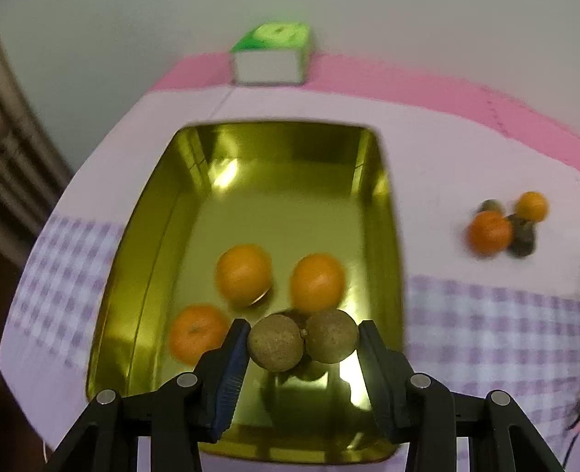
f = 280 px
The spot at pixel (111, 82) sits 50.7 centimetres from the camera.
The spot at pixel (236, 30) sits 39.5 centimetres from the camera.
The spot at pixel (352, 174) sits 24.8 centimetres from the camera.
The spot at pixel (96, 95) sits 54.0 centimetres from the camera.
